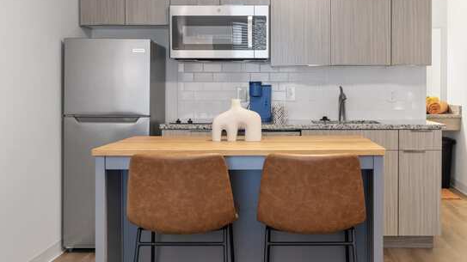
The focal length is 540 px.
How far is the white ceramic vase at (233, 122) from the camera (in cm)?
280.9
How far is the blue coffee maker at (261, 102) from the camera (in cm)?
440.6
